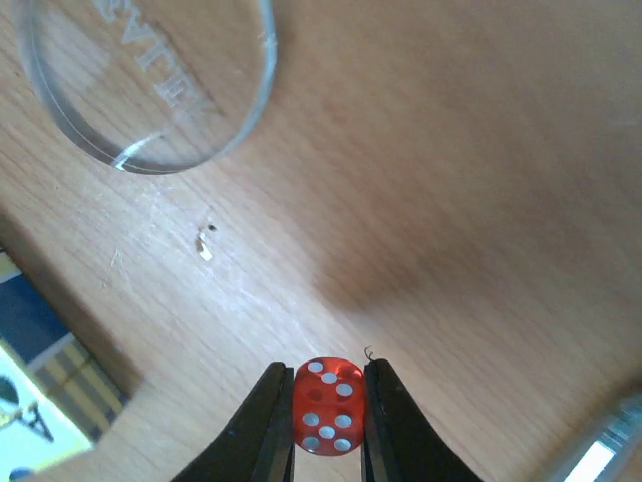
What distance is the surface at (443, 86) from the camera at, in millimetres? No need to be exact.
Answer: About 93 mm
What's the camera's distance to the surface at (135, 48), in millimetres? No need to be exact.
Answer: About 98 mm
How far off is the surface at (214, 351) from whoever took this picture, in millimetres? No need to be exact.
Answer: About 126 mm
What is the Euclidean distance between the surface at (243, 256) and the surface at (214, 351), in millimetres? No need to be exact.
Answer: About 36 mm
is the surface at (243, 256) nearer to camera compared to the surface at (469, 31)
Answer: No
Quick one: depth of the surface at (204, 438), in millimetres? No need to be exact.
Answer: About 139 mm
